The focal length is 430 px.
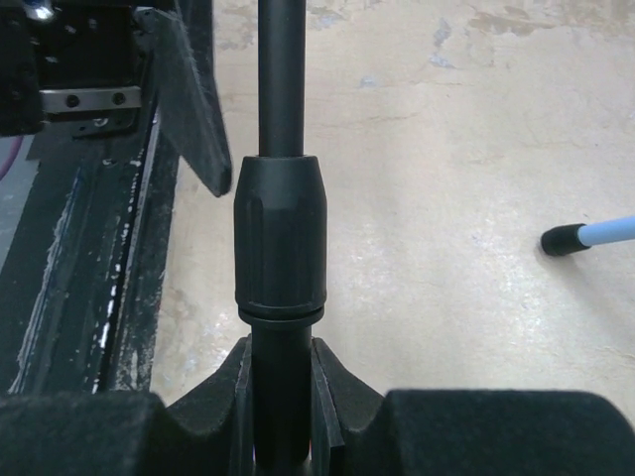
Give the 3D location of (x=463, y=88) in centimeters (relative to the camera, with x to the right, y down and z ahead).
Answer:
(12.9, -13.2, 39.0)

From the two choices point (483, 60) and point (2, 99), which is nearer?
point (2, 99)

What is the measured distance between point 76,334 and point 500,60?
1.410 ft

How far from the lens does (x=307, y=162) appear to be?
105mm

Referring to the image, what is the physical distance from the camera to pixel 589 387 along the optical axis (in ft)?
0.85

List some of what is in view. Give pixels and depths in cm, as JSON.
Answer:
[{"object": "pole", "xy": [280, 238], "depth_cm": 10.2}]

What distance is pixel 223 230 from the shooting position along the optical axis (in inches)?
13.82

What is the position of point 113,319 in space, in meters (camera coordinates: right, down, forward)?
(-0.159, 0.064, 0.323)

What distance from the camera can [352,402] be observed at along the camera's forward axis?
83 mm

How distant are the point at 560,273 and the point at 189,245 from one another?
27.3 centimetres

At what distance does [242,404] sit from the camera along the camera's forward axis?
0.266ft

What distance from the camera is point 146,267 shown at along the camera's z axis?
35.2 cm

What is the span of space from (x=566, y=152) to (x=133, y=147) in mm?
379

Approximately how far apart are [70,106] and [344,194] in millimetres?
213

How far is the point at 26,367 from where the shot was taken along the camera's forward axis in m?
0.30

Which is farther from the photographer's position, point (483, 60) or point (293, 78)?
point (483, 60)

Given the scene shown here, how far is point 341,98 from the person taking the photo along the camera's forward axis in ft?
1.33

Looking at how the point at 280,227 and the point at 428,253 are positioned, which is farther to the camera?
the point at 428,253
